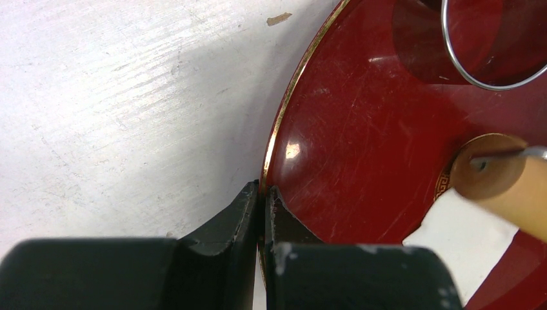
**Question:** What forward distance along the gripper's pointing direction separates the fingertips from the red plate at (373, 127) (mm)?
**Answer:** It's 30mm.

**Question:** How far does the arm still need to advance before the fingertips are even with the wooden rolling pin (mm)?
**Answer:** The wooden rolling pin: 7mm.

**Question:** Tell me if the wooden rolling pin is further right than the fingers. Write 1 for yes and 0 for no.
**Answer:** 1

